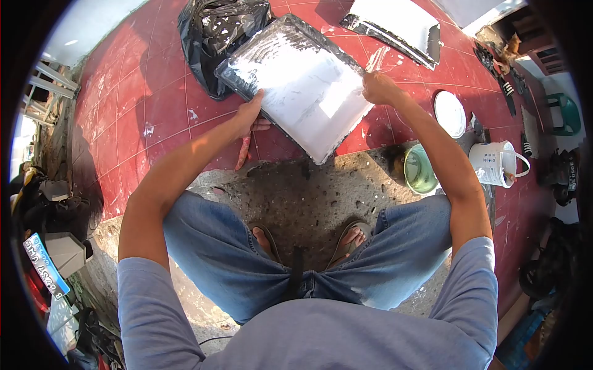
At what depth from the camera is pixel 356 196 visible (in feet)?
1.87

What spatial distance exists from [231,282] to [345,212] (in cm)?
40.2

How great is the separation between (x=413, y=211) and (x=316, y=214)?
0.34 meters

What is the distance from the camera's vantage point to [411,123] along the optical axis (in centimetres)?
27.3

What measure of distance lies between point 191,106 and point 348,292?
2.121 ft

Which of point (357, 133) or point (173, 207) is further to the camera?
point (357, 133)

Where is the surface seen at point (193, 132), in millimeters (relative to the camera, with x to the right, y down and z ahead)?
(-329, -163, 495)

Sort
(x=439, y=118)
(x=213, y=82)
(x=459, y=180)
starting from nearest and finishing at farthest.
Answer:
1. (x=459, y=180)
2. (x=213, y=82)
3. (x=439, y=118)

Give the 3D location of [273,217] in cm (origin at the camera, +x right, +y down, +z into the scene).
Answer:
(-8.6, 9.5, 56.9)

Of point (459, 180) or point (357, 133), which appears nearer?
point (459, 180)

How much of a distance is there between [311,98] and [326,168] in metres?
0.21

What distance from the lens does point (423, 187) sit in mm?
488

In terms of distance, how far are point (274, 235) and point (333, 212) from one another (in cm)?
19.6

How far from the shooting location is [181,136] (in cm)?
49.2

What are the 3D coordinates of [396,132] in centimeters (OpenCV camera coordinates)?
(28.8, -16.3, 51.1)

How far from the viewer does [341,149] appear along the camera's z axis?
51.5 cm

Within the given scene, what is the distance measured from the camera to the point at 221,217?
280 mm

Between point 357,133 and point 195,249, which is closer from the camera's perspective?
point 195,249

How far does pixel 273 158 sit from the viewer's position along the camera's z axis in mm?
514

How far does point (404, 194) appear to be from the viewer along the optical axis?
0.57 m

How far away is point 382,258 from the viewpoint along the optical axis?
0.28 meters

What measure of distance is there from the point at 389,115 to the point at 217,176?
546 millimetres

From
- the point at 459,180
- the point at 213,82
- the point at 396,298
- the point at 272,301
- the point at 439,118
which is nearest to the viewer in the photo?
the point at 459,180
